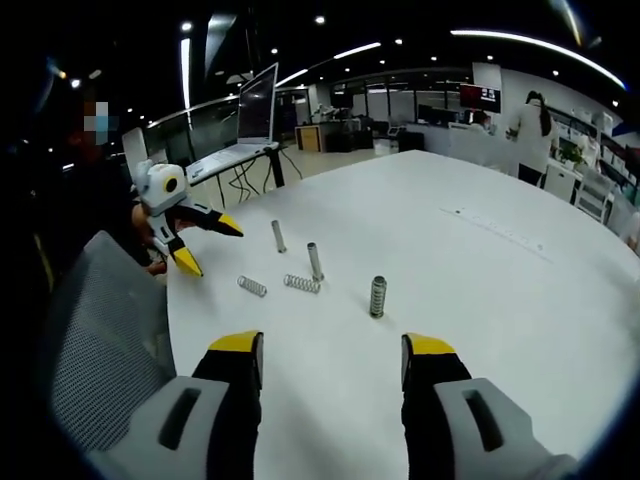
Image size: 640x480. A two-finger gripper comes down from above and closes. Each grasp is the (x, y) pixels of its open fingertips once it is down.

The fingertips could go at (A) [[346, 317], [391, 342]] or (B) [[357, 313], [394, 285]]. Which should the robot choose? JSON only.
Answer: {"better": "B", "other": "misses"}

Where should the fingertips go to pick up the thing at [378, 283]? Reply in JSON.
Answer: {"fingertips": [[356, 299], [398, 299]]}

